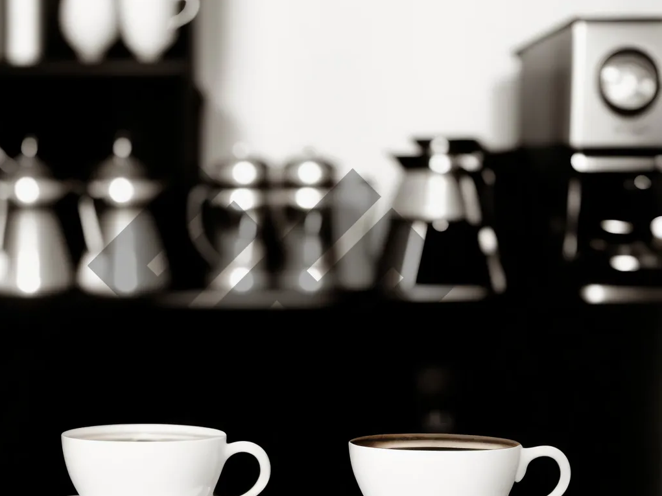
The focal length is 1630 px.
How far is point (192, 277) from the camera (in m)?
1.898
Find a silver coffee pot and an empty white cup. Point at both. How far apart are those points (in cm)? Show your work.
Silver coffee pot: at (441, 228), depth: about 180.3 cm
Empty white cup: at (153, 14), depth: about 181.9 cm
Difference in the image plane: about 39.9 cm
Depth difference = 181.9 - 180.3 = 1.6 cm
Distance = sqrt(difference in the image plane^2 + depth difference^2) = sqrt(39.9^2 + 1.6^2) = 39.9 cm
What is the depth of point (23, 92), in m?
1.911
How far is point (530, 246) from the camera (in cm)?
186.7
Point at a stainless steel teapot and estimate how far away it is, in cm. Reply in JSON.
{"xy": [121, 229], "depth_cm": 183.5}
